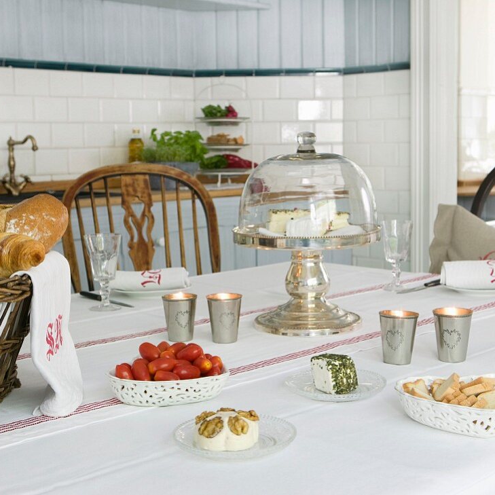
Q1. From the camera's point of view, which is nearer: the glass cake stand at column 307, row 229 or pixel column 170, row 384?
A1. Pixel column 170, row 384.

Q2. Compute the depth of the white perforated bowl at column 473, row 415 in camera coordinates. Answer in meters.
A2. About 1.73 metres.

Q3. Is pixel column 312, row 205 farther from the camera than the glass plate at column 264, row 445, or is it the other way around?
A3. Pixel column 312, row 205.

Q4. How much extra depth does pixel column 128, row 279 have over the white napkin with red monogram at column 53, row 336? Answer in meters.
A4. About 0.90 metres.

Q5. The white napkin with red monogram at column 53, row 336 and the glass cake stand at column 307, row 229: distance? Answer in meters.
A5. About 0.69 metres.

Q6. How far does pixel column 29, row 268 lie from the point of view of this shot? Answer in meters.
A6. About 1.82 metres.

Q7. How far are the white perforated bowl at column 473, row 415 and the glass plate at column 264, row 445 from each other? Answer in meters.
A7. About 0.30 metres.

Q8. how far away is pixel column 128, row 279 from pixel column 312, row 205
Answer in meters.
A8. About 0.54 metres.

